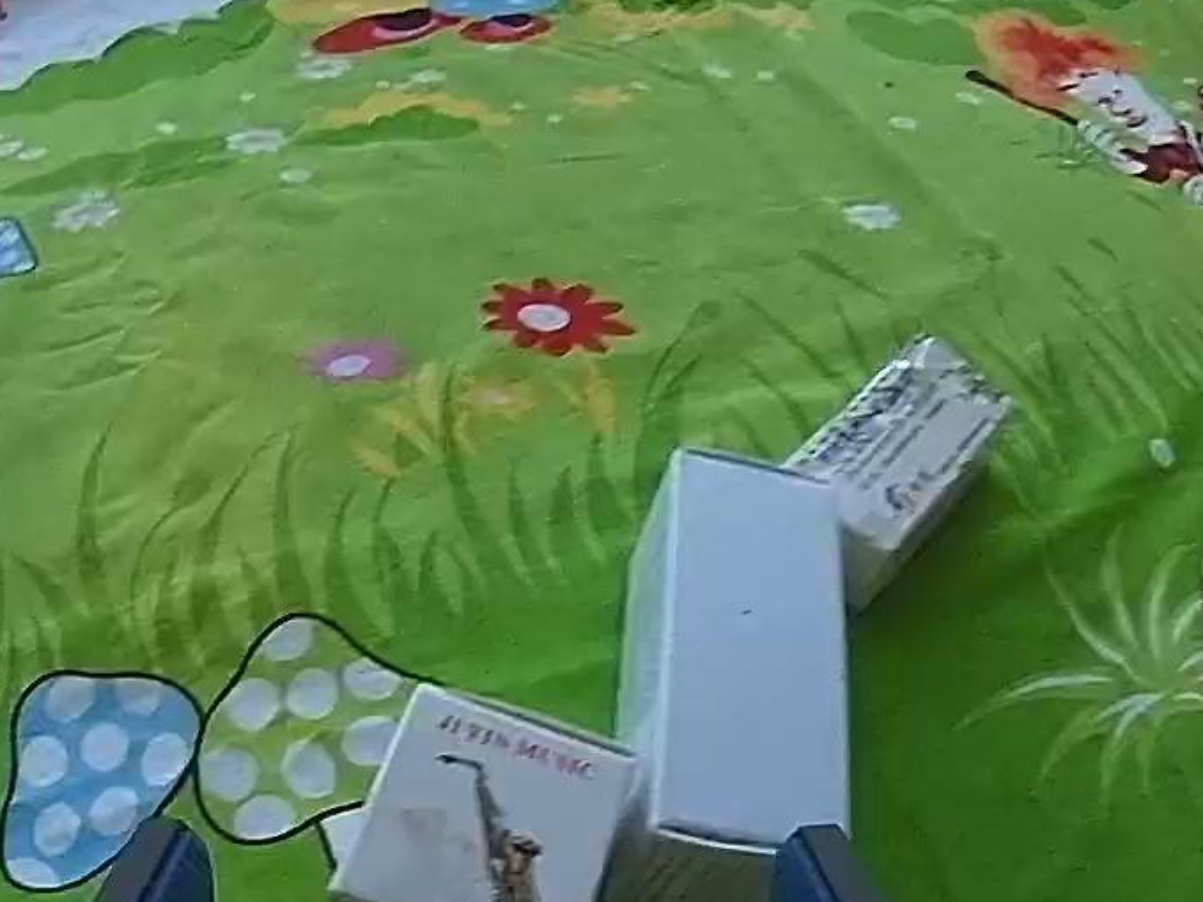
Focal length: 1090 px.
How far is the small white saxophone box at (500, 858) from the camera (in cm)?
17.4
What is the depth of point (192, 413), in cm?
27.4
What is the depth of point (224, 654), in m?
0.234
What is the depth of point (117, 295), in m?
0.299
